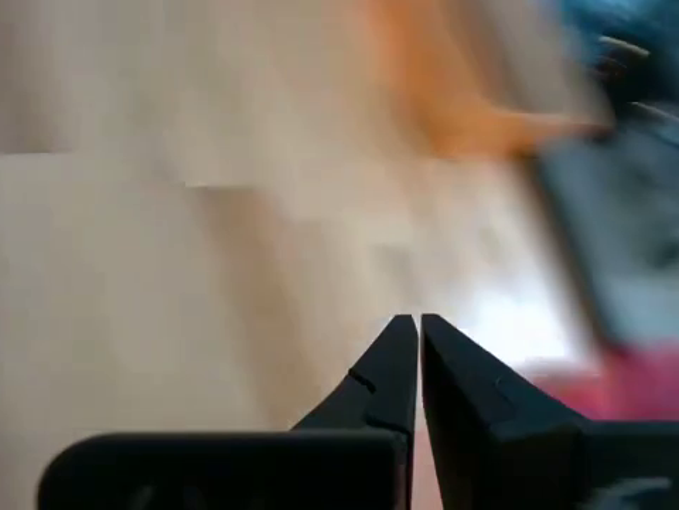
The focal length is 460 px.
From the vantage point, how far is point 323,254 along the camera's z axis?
24.8 centimetres

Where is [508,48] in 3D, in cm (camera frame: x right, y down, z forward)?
(13.3, -16.2, 35.2)

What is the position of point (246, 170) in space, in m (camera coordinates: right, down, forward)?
(-0.047, -0.043, 0.239)

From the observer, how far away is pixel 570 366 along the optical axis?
0.34m

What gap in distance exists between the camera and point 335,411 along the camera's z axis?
0.06m

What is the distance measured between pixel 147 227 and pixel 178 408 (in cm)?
7.5

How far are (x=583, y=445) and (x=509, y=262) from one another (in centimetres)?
33.3

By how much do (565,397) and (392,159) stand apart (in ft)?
0.59

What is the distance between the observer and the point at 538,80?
33.7 cm

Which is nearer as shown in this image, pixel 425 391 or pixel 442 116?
pixel 425 391

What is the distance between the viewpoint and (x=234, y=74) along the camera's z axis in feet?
0.84

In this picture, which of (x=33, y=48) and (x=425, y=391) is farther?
(x=33, y=48)

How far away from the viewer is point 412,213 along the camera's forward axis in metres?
0.30

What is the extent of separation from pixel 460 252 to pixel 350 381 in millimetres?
259

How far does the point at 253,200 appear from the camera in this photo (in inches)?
9.24

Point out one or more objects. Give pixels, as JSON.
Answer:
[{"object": "pink bin", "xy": [650, 383]}]

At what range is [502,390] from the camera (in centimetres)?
6.7

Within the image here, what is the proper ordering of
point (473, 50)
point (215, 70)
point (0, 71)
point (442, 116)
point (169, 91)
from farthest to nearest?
point (473, 50) > point (442, 116) > point (215, 70) > point (169, 91) > point (0, 71)
